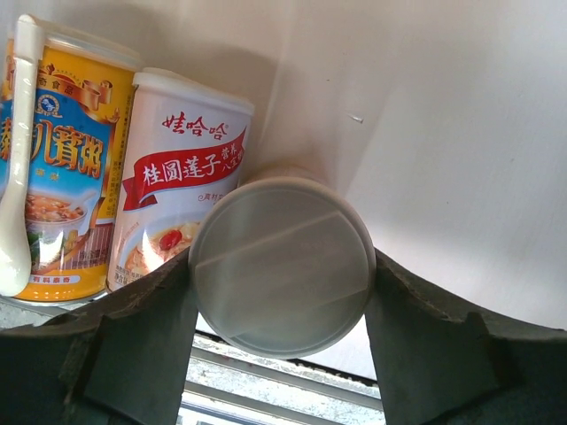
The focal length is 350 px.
(1) Which direction, left or right, in the image should the white spoon near [30, 37] be carried to place it onto the white-red can near [190, 127]?
Solution: right
(2) If I tell you to grab whichever is farther right in the image, which do you take, the white spoon near [30, 37] or the white-red can near [190, 127]?
Solution: the white-red can
